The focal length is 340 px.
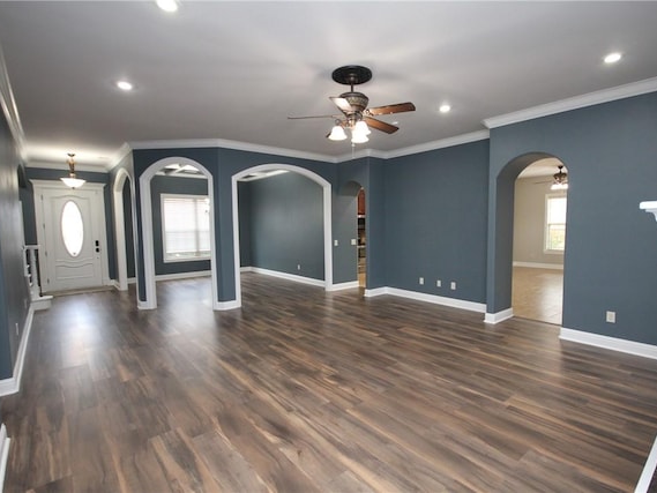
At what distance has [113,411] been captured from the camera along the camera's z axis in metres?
2.83

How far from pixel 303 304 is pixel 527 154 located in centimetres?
425

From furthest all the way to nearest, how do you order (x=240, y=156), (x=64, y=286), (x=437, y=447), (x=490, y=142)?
(x=64, y=286) → (x=240, y=156) → (x=490, y=142) → (x=437, y=447)

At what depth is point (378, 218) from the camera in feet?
22.5

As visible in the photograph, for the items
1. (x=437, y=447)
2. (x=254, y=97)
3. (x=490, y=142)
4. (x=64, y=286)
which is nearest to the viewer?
(x=437, y=447)

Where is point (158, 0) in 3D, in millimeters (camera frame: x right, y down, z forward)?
(-1010, -1471, 2103)

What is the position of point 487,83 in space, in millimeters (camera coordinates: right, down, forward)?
(1623, -1653, 3435)

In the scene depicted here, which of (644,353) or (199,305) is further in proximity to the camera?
(199,305)

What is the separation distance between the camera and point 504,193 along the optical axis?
486cm

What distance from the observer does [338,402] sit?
2856 millimetres

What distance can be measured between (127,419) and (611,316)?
487cm

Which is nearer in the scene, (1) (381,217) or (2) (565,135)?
(2) (565,135)

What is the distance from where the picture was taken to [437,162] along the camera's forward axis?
5.98 meters

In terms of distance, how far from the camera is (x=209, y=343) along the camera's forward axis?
14.3 ft

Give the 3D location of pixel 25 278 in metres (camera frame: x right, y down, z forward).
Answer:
(-4.67, 0.50, 5.53)

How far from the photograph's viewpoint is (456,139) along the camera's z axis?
558 cm

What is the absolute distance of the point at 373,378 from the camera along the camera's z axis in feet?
10.7

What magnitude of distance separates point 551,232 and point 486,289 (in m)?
6.86

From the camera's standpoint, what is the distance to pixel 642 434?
2.26 meters

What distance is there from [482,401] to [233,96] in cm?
383

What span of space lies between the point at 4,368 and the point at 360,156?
5.81 metres

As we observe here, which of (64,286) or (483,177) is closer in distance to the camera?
(483,177)

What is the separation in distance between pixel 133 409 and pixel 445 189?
5.24 metres
